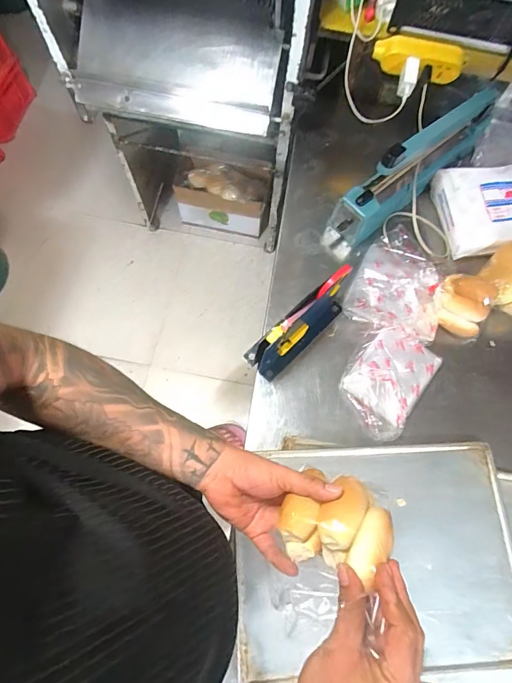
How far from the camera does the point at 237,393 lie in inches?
55.04

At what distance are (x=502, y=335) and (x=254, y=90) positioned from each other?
71.9 centimetres

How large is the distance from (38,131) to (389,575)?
80.62 inches

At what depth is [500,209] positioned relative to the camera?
2.485 feet

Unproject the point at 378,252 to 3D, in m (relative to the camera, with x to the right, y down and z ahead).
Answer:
(0.246, -0.180, 0.776)

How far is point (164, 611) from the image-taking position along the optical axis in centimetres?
28.4

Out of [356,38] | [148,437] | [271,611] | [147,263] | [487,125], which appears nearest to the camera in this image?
[148,437]

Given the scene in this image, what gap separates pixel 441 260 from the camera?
0.776 metres

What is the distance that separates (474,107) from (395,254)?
29.8 centimetres

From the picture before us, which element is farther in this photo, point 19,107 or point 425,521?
point 19,107

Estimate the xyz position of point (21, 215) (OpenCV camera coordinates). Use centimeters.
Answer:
(-96.0, -51.9, 158.6)

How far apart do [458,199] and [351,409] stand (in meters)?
0.471

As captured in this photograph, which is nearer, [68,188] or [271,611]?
[271,611]

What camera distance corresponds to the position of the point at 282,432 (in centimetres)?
67.9

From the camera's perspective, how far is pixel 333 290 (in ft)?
2.144

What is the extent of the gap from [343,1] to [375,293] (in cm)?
51.3

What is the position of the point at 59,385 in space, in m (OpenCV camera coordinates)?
(-0.190, 0.043, 0.374)

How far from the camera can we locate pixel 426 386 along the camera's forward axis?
696 mm

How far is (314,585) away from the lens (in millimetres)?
574

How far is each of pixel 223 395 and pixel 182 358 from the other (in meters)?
0.211

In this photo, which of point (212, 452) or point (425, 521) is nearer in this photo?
point (212, 452)

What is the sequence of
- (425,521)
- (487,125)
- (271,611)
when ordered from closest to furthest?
(271,611) < (425,521) < (487,125)

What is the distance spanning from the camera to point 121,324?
1486 millimetres
